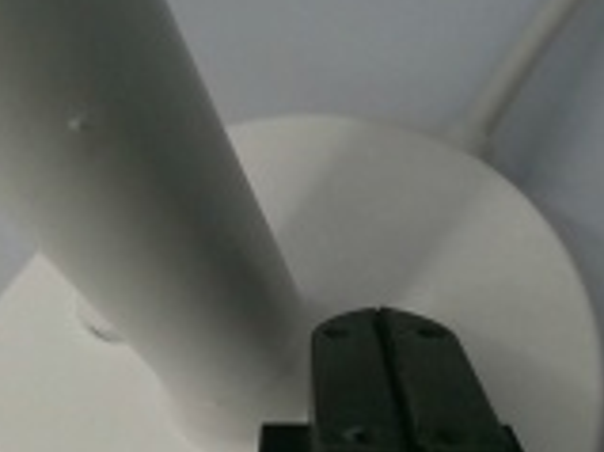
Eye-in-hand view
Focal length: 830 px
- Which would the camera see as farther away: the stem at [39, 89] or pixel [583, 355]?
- pixel [583, 355]
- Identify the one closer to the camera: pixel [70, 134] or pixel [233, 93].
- pixel [70, 134]
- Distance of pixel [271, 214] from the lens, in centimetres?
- 14.0 centimetres
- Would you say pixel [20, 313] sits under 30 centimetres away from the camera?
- yep
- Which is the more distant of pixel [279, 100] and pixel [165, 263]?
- pixel [279, 100]
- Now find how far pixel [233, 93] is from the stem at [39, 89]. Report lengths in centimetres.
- 13.9 centimetres
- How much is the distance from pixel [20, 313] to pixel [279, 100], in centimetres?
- 8.1 centimetres
